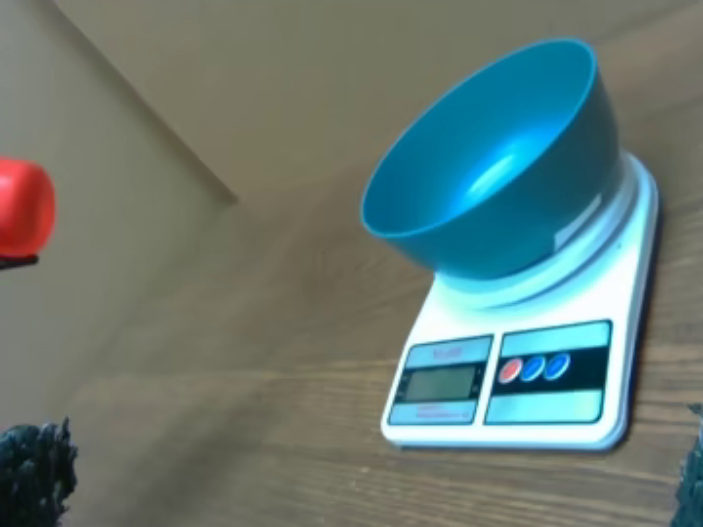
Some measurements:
Relative to where the hand is now, is the blue bowl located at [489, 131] left or right? Answer: right
Estimate how much forward motion is left before the fingertips come level with the blue bowl. Report lengths in metres. Answer: 0.365 metres
Distance from the jaw tips to the white scale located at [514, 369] along the approach axis in metres? Answer: 0.205 metres
Looking at the image, how far left or right of the fingertips is the white scale in metres? Answer: 0.070 metres right
